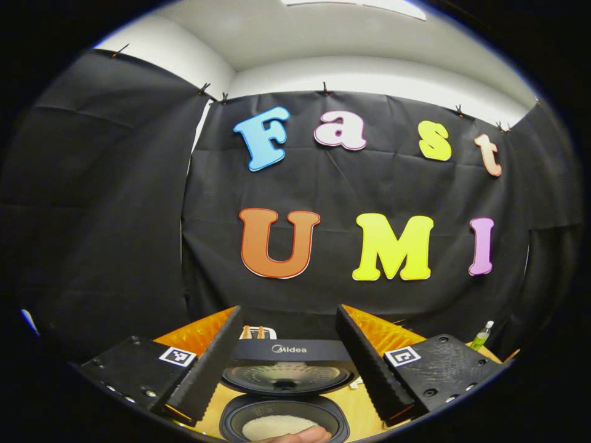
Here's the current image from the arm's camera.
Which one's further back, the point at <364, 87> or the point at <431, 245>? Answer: the point at <364, 87>
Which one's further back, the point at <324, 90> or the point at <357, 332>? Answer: the point at <324, 90>
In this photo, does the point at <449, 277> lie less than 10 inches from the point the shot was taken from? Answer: no
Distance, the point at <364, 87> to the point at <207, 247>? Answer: 46.0 inches
